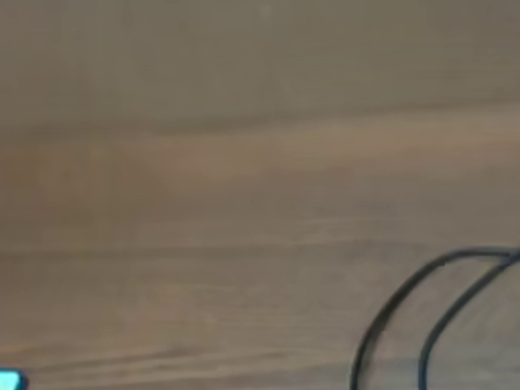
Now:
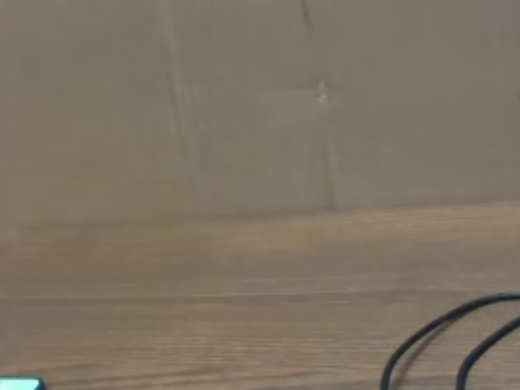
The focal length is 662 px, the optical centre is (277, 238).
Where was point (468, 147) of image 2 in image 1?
[426, 57]
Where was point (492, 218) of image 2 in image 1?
[451, 136]
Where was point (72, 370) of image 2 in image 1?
[48, 353]
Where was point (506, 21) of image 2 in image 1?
out of view
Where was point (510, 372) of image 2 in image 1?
[469, 353]
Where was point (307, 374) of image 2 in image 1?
[279, 357]
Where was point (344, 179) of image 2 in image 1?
[295, 90]
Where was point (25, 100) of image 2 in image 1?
out of view
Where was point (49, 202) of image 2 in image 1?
out of view
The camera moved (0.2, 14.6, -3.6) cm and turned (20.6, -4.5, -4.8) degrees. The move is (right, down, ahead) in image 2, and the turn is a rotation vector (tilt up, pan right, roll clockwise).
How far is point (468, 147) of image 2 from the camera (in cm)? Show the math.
Same point in image 1: (426, 57)
Lens distortion: small
With the camera's turn undone = (426, 57) rotated by (-20.6, 4.5, 4.8) degrees = (482, 313)
Disparity in y = 313 − 147 = 166 px
Pixels from centre = 313 − 238 = 75 px
Depth = (focal length × move down − pixels from centre × move ahead) ÷ disparity = (662 × 14.6 − 75 × (-3.6)) ÷ 166 = (9665.2 − (-270)) ÷ 166 = 9935.2 ÷ 166 = 59.9 cm
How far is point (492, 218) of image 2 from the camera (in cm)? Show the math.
Same point in image 1: (451, 136)
Lens distortion: small
With the camera's turn undone = (451, 136) rotated by (-20.6, 4.5, 4.8) degrees = (509, 395)
Disparity in y = 395 − 218 = 177 px
Pixels from centre = 395 − 238 = 157 px
Depth = (focal length × move down − pixels from centre × move ahead) ÷ disparity = (662 × 14.6 − 157 × (-3.6)) ÷ 177 = (9665.2 − (-565.2)) ÷ 177 = 10230.4 ÷ 177 = 57.8 cm
